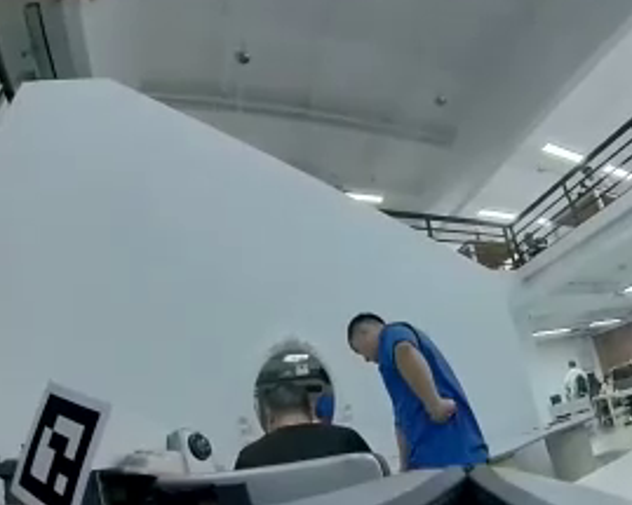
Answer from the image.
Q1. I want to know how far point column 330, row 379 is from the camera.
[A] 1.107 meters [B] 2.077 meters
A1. [B] 2.077 meters

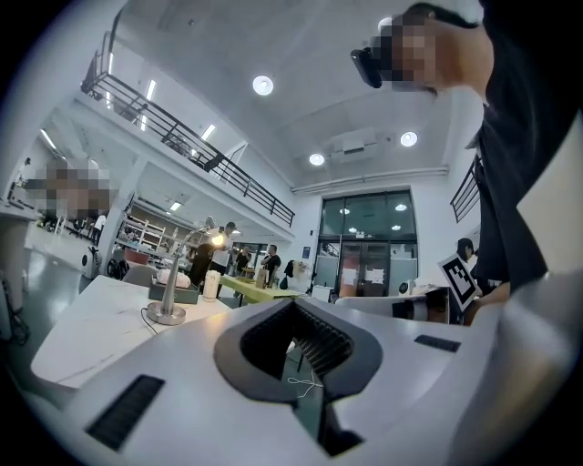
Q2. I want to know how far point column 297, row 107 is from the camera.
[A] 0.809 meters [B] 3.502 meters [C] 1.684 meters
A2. [B] 3.502 meters

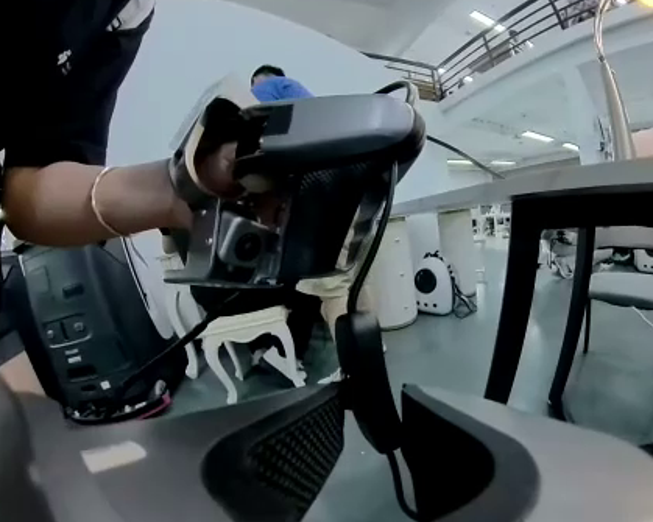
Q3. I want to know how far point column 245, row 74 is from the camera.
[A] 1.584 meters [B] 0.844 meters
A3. [A] 1.584 meters

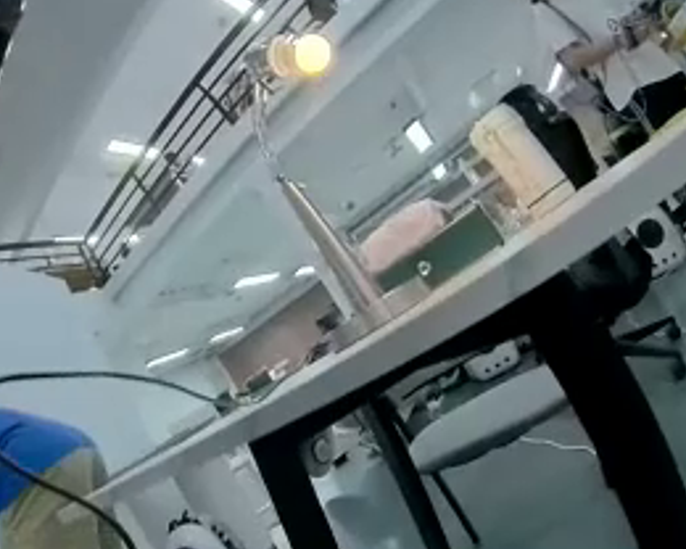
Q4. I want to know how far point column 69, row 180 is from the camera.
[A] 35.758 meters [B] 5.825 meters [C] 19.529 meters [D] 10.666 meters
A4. [B] 5.825 meters

